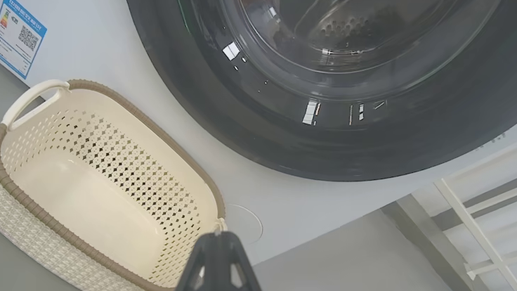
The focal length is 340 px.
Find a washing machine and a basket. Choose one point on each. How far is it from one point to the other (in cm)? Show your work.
Washing machine: pixel (341, 60), depth ~ 40.9 cm
Basket: pixel (104, 199), depth ~ 54.0 cm
Difference in the image plane ~ 37.3 cm
Depth difference = 54.0 - 40.9 = 13.1 cm
Straight-line distance = sqrt(difference in the image plane**2 + depth difference**2) = sqrt(37.3**2 + 13.1**2) = 39.5 cm
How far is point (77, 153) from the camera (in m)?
0.53
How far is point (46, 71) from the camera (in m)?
0.49
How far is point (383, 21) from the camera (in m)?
0.38
